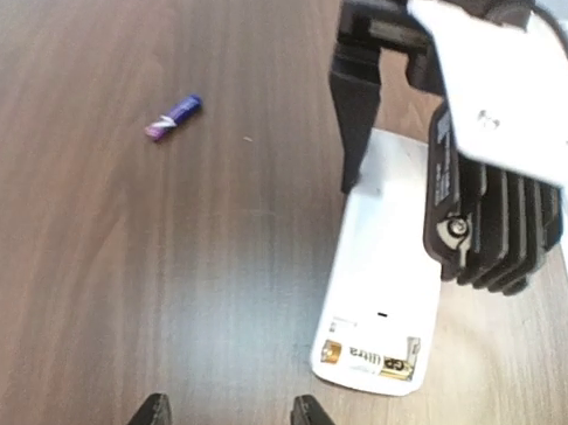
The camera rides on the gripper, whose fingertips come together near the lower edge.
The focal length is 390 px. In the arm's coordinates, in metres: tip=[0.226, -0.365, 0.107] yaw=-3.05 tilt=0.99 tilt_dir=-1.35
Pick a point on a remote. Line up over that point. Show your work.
Remote: pixel (381, 279)
Where the gripper would land: (268, 418)
Error right in the picture ≈ 0.059 m
Error up in the picture ≈ 0.063 m
Picture right, in the arm's axes = (cos(yaw), sin(yaw)) = (cos(-3.05), sin(-3.05)) = (-0.996, -0.091)
Picture up, in the arm's axes = (-sin(yaw), cos(yaw)) = (0.091, -0.996)
Move = error right * picture right + error up * picture up = 0.059 * (-0.996, -0.091) + 0.063 * (0.091, -0.996) = (-0.053, -0.068) m
Target = tip + move = (0.226, -0.365) + (-0.053, -0.068) = (0.173, -0.433) m
Length of the move = sqrt((-0.053)^2 + (-0.068)^2) = 0.086 m
Already lined up (within 0.02 m)? 0.086 >= 0.02, so no
